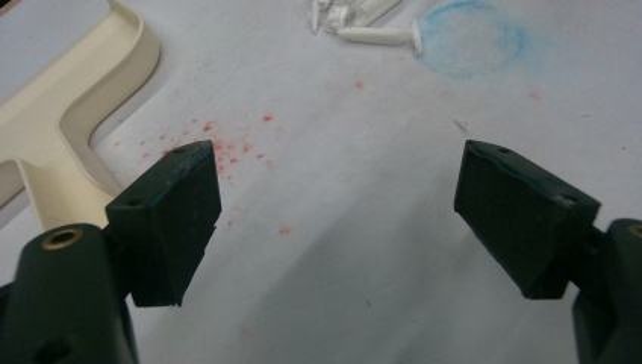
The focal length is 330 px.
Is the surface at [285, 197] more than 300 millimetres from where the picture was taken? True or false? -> False.
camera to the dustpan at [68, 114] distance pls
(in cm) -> 17.1 centimetres.
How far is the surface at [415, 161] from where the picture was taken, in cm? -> 12.7 centimetres.
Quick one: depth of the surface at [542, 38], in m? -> 0.138 metres.
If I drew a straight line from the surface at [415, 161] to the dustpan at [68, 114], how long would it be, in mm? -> 177 millimetres.
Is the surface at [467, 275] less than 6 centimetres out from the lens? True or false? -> False.
